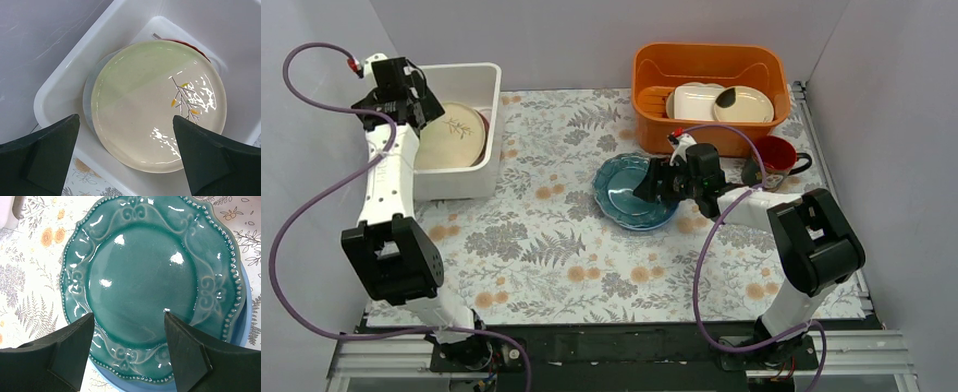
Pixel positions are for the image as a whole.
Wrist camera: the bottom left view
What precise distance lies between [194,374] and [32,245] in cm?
37.5

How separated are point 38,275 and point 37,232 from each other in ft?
0.30

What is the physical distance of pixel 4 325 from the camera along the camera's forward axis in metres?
0.38

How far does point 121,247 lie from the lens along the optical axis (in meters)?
0.18

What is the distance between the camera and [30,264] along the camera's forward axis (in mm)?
334

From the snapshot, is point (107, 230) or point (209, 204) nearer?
point (209, 204)

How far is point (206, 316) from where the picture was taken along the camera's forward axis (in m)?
0.14

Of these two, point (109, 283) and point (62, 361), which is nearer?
point (62, 361)

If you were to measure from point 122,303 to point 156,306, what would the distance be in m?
0.04

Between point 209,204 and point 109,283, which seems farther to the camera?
point 109,283

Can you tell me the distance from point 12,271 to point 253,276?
45.4 centimetres

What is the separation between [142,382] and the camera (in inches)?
6.62

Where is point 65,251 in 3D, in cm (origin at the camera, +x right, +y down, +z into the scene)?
(-8.4, -5.8, 20.6)

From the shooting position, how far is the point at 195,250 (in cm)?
14.2

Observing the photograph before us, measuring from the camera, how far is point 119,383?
7.09 inches

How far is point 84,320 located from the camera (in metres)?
0.12

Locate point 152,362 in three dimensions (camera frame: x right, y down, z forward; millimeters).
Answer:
(22, 70, 167)
